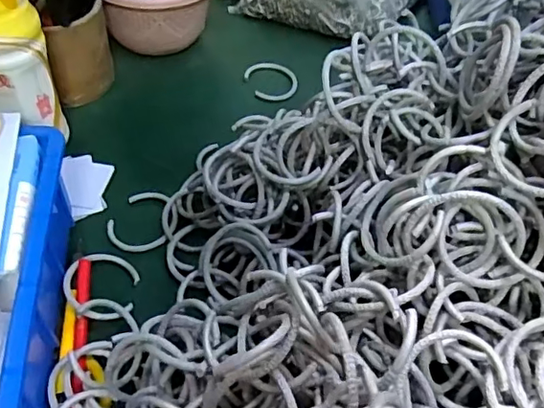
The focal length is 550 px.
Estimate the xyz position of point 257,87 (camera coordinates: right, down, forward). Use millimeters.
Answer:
(-17, -129, 613)

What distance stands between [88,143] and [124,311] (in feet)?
0.665

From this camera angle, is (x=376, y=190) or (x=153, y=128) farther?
(x=153, y=128)

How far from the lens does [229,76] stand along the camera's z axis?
62.8 centimetres

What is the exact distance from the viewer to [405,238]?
32.7 centimetres

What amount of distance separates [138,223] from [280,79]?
249 millimetres

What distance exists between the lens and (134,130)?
55.4 cm

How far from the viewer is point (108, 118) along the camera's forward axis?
1.850ft

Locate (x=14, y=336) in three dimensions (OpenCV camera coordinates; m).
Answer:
(-0.144, 0.074, 0.309)

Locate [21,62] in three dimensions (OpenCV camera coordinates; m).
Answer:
(-0.202, -0.114, 0.444)

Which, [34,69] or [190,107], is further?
[190,107]

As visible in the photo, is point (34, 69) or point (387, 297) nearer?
point (387, 297)

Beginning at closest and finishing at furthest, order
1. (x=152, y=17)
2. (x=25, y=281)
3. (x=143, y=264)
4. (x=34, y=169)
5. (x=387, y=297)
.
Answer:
(x=387, y=297) < (x=25, y=281) < (x=34, y=169) < (x=143, y=264) < (x=152, y=17)

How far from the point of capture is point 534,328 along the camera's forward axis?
0.292m

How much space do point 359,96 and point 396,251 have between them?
0.135 m

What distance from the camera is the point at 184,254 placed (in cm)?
45.4

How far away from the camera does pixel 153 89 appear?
601 millimetres

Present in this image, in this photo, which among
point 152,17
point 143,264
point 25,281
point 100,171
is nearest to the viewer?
point 25,281

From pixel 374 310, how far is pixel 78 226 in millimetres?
278

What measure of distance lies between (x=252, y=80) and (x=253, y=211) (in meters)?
0.251

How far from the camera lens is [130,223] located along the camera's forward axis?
1.565ft

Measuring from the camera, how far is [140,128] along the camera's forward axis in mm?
555

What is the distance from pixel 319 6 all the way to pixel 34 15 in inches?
13.56
